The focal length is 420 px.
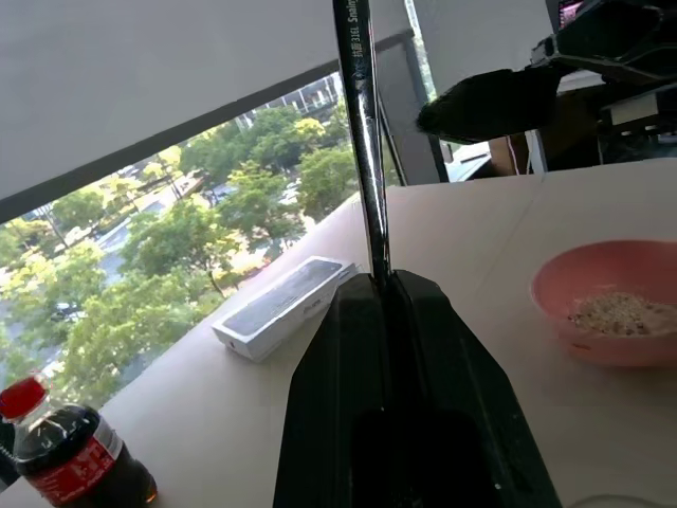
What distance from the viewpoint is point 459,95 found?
0.481 ft

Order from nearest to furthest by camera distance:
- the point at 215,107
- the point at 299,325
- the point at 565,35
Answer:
the point at 565,35 < the point at 299,325 < the point at 215,107

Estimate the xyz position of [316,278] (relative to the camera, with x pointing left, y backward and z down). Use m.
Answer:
(0.036, -0.555, 0.036)

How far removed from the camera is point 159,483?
0.355m

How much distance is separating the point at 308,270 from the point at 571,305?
31.8 centimetres

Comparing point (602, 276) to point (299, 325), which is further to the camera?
point (299, 325)

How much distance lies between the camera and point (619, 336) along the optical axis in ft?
0.928

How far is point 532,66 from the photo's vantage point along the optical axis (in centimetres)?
14.2

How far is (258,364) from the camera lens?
45.8 centimetres

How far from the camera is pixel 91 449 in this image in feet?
1.035

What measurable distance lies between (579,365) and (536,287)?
2.95 inches

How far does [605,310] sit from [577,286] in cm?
3.5

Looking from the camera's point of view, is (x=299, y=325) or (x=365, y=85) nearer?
(x=365, y=85)

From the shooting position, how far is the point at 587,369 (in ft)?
0.991

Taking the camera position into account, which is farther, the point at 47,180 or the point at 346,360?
the point at 47,180

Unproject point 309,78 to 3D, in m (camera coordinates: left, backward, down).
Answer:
(0.070, -0.842, -0.348)

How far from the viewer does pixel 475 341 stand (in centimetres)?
6.9

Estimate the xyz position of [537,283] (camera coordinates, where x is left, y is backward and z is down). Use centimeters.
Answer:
(-16.7, -36.3, 2.7)

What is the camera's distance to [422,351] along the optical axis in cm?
6.6

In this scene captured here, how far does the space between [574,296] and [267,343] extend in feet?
1.043

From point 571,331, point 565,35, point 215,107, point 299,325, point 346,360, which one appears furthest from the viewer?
point 215,107

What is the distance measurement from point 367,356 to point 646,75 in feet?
0.410

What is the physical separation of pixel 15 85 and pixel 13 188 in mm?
130
